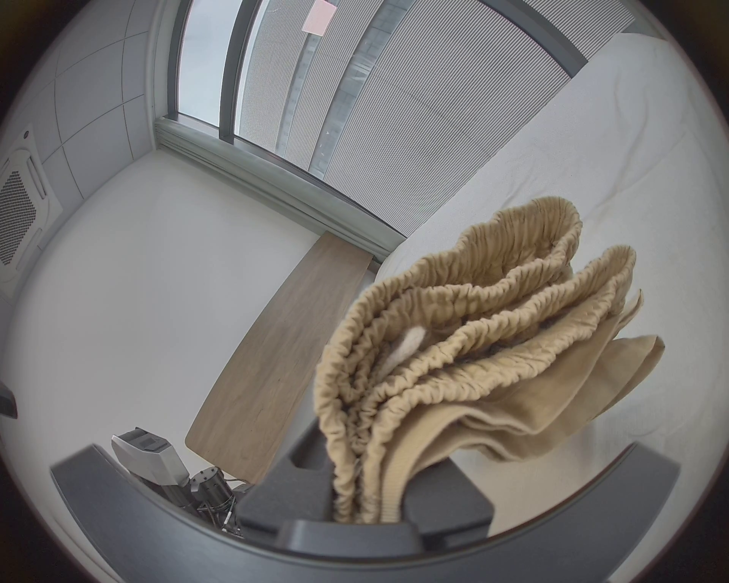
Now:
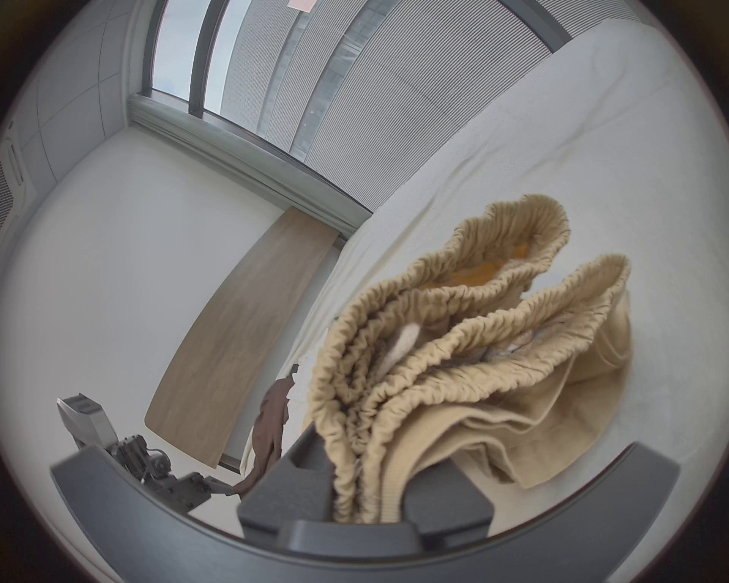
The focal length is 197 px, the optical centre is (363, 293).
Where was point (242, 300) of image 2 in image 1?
[286, 323]
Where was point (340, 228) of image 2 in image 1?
[375, 252]
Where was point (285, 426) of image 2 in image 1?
hidden
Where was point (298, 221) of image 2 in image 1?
[334, 245]
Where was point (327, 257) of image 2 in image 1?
[363, 280]
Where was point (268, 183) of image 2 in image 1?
[304, 210]
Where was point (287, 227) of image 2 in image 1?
[324, 251]
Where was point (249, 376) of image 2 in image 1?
[295, 397]
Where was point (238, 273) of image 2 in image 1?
[281, 297]
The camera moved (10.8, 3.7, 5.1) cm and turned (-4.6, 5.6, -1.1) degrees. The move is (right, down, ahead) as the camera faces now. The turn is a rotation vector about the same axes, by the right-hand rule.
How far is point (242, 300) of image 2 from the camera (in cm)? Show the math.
Match in image 1: (286, 323)
Lens distortion: too large to triangulate
Depth by eye ≈ 89.6 cm
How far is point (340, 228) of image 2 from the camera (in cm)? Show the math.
Match in image 1: (375, 252)
Lens distortion: small
With the camera's turn undone = (375, 252) rotated by (4.6, -5.6, 1.1) degrees = (357, 235)
Disparity in x = 357 − 340 = 17 px
Pixels from centre = 357 − 363 = -6 px
Depth = (focal length × move right − pixels from centre × move ahead) ÷ disparity = (197 × 10.8 − (-6) × 5.1) ÷ 17 = (2127.6 − (-30.6)) ÷ 17 = 2158.2 ÷ 17 = 127.0 cm
